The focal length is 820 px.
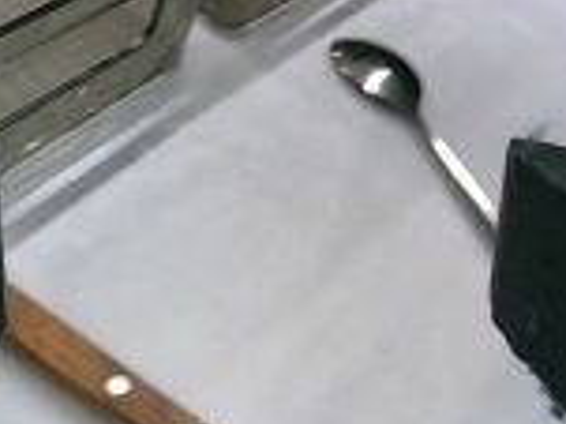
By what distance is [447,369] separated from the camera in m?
0.29

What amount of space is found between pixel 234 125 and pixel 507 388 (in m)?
0.14

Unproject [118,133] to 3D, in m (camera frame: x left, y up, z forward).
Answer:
(0.064, 0.030, 0.306)

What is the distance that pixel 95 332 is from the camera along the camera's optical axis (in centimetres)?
25.8

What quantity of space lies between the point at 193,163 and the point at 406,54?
0.435 feet

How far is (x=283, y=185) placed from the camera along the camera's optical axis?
31.7cm

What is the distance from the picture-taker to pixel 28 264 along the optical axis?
26.3 cm

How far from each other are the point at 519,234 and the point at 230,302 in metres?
0.19

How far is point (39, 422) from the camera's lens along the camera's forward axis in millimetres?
236

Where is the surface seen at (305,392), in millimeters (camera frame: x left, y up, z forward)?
(-6, -57, 271)

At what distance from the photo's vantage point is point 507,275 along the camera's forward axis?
0.10 meters

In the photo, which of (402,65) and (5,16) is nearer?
(5,16)

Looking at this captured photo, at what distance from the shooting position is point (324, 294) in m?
0.29

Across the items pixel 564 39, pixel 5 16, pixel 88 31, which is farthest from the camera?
pixel 564 39

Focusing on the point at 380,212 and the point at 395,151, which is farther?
the point at 395,151

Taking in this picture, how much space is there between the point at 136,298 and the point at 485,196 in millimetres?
154

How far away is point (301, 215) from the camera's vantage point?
1.025 feet
